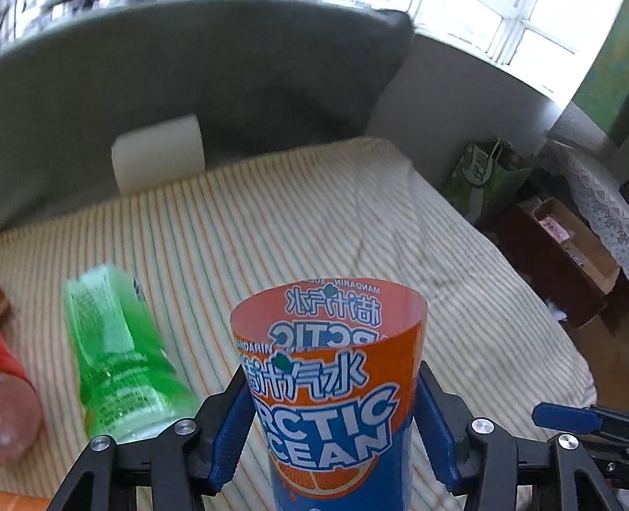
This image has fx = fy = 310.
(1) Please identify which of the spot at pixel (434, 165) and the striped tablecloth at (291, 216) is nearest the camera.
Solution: The striped tablecloth at (291, 216).
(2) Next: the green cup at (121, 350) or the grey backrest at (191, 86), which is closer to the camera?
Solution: The green cup.
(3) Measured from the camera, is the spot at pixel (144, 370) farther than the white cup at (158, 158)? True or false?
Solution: False.
